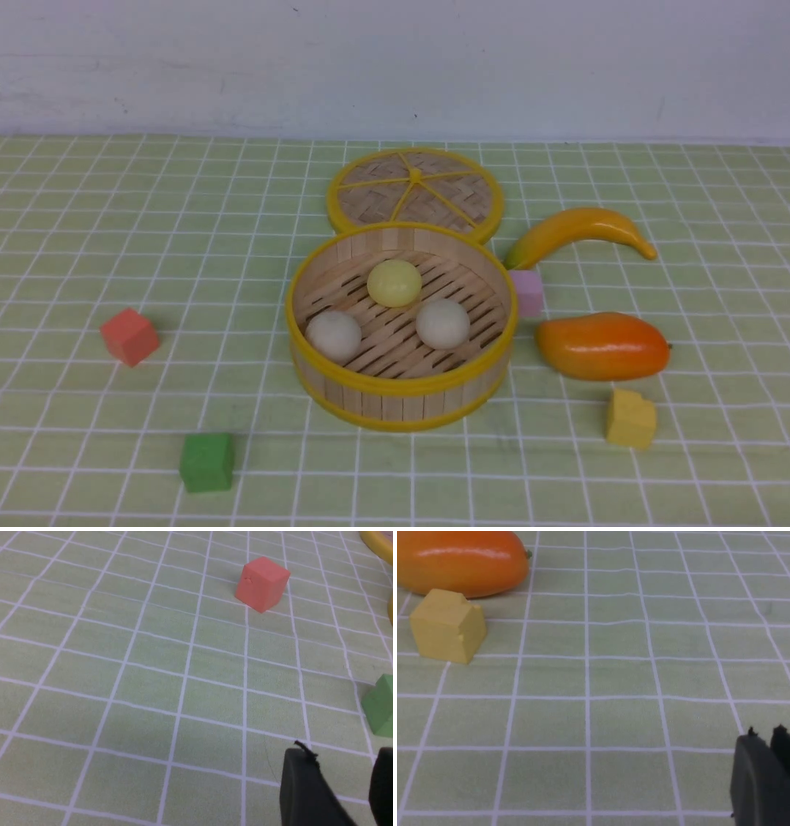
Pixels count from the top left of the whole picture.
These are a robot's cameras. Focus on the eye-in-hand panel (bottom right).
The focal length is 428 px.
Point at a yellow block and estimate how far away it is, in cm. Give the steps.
Position in the image: (447, 626)
Edge pixels: (409, 619), (487, 632)
Apparent size = sqrt((487 - 409)**2 + (632 - 619)**2) = 79 px
Physical size ~ 5.5 cm
Depth = focal length * physical size / apparent size = 428 * 5.5 / 79 = 29.8 cm
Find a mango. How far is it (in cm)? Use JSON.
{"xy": [455, 555], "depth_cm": 32.7}
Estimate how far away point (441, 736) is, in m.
0.263
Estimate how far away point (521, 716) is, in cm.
27.6
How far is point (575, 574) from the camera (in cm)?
39.2
